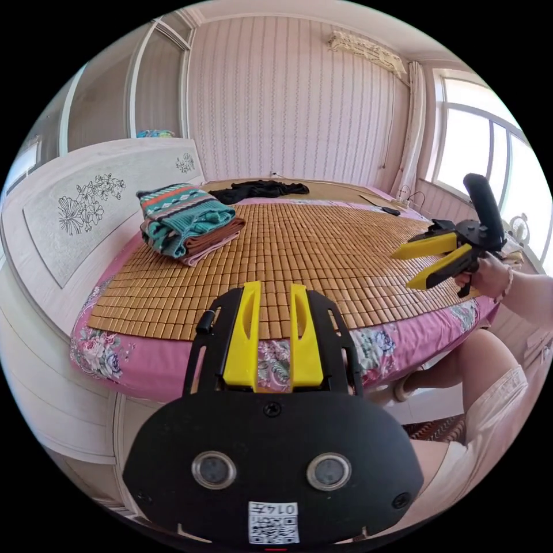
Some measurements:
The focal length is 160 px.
Length of the straight line joining point (362, 204) and point (175, 169)?
1. 3064 mm 2. 940 mm 3. 520 mm 4. 1697 mm
4
Pick the farther one: point (410, 352) or point (175, 169).
1. point (175, 169) 2. point (410, 352)
1
i need the depth for point (180, 231)
1. 829 mm 2. 225 mm 3. 432 mm
3
What's the range from the camera to point (311, 269)?
1. 1094 mm 2. 527 mm
2
